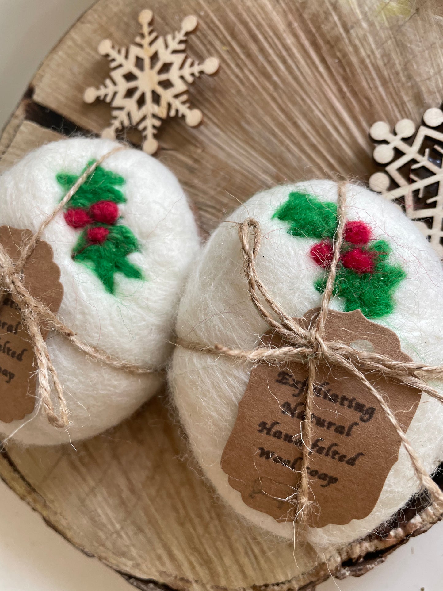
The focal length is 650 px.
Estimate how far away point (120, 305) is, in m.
0.168
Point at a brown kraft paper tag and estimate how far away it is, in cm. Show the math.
Pixel: (335, 431)
Edges: (260, 510), (391, 331)
Apparent span = sqrt((391 - 260)^2 + (510 - 331)^2) = 222 px
Actual span: about 5.0 cm
Distance from the camera = focal length * actual span / apparent span = 650 * 5.0 / 222 = 14.6 cm
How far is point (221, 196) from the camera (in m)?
0.205
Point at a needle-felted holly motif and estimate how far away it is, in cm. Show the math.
Pixel: (354, 259)
Edges: (289, 194), (393, 307)
Apparent span = sqrt((393 - 289)^2 + (307 - 194)^2) = 154 px
Actual span: about 3.6 cm
Distance from the camera = focal length * actual span / apparent span = 650 * 3.6 / 154 = 15.2 cm
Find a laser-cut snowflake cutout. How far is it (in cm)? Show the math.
Pixel: (149, 81)
Edges: (112, 139), (191, 16)
Apparent span = sqrt((191 - 112)^2 + (139 - 16)^2) = 146 px
Actual span: about 4.6 cm
Distance from the camera = focal length * actual span / apparent span = 650 * 4.6 / 146 = 20.5 cm
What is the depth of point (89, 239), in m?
0.170
